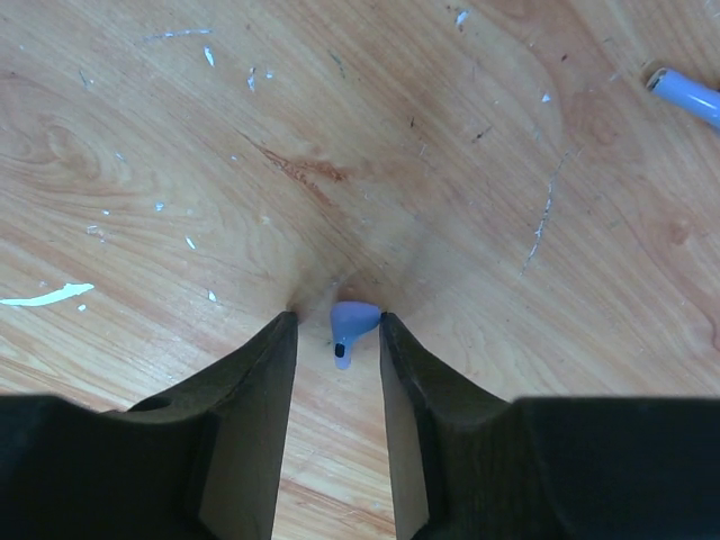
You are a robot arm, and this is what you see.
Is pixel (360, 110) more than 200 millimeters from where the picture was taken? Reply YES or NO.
NO.
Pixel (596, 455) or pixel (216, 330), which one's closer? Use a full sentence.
In the comparison between pixel (216, 330) and pixel (596, 455), the closer to the camera is pixel (596, 455).
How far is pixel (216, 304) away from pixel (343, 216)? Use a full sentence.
The distance separating pixel (216, 304) and pixel (343, 216) is roughly 55 millimeters.
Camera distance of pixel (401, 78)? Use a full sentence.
Seen from the camera, pixel (401, 78) lies at a depth of 106 millimeters.
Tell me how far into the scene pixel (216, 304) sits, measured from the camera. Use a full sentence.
Along the camera's viewing axis, pixel (216, 304) is 147 millimeters out.
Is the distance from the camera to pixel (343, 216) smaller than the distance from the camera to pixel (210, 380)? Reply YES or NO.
NO.
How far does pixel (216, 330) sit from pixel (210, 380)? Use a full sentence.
As the crow flies, pixel (210, 380) to pixel (216, 330) is 69 millimeters.
